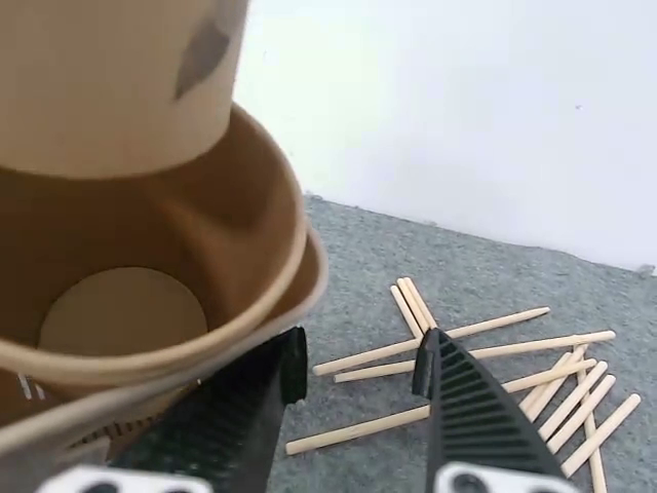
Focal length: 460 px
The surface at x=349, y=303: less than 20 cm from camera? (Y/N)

N

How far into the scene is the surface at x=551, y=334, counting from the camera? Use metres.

0.328 m

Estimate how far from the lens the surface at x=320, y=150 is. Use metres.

0.461 m

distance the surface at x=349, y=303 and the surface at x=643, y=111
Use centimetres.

28.3 cm

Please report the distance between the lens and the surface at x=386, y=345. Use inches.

11.9 in

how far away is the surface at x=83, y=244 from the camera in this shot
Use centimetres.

16.4 cm

